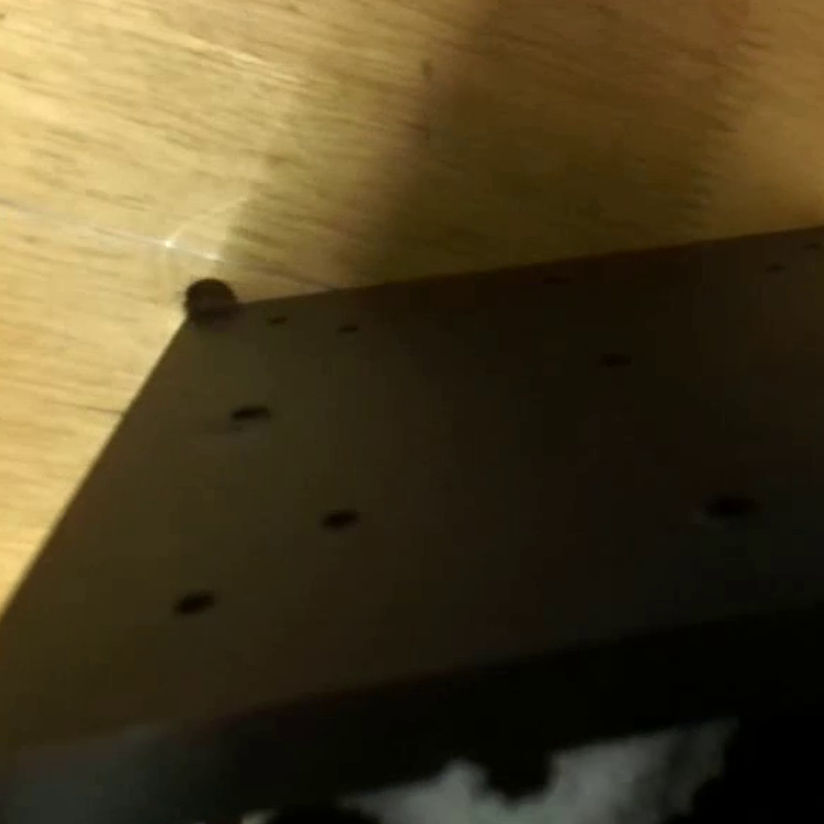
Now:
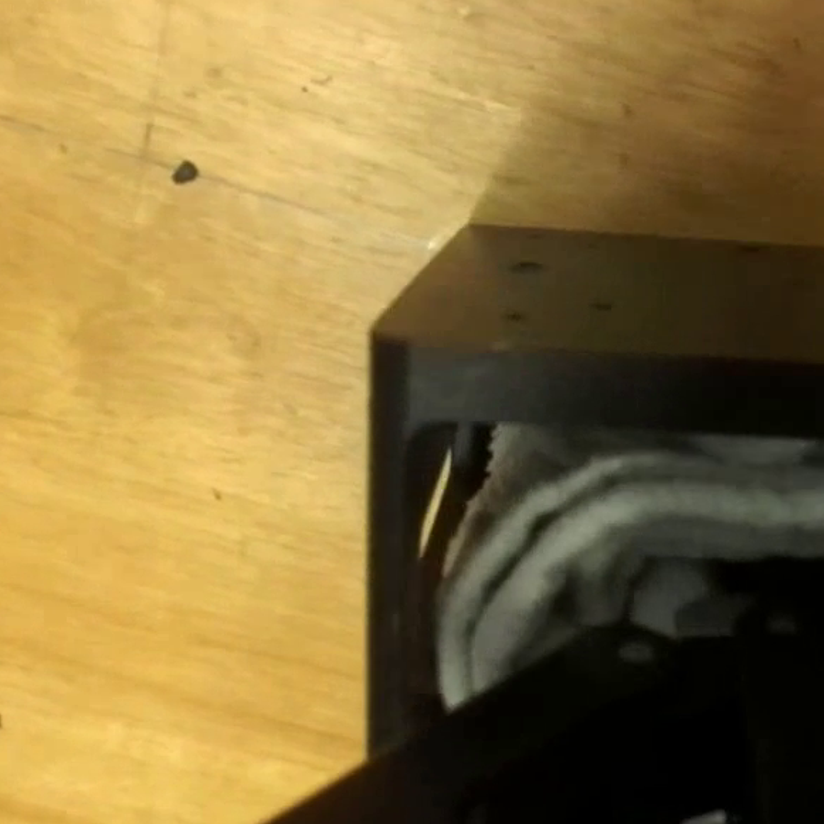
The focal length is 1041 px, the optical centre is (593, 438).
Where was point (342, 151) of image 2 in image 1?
[29, 116]
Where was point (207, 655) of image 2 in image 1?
out of view
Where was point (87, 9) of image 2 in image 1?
out of view
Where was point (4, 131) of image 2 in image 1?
out of view
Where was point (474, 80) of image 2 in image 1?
[213, 21]
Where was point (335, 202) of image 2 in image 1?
[25, 187]
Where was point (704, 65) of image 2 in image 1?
[522, 10]
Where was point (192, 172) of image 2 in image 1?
out of view
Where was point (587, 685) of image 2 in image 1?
on the gripper
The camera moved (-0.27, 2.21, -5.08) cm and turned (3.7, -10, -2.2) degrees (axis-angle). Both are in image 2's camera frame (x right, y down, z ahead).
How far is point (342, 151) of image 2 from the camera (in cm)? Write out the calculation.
Same point in image 1: (29, 116)
Lens distortion: small
Corrected for the turn = (29, 116) rotated by (-3.7, 10, 2.2) degrees = (263, 192)
Shift in x = 263 - 342 = -79 px
Pixels from centre = 263 - 593 = -330 px
Depth = (focal length * move right - pixels from centre * move ahead) / shift = (1041 * (-0.27) - (-330) * (-5.08)) / (-79) = (-281.07 - 1676.4) / (-79) = -1957.47 / (-79) = 24.8 cm
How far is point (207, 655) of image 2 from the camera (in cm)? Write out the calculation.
Same point in image 1: out of view, so can't triangulate
Depth: about 28.7 cm
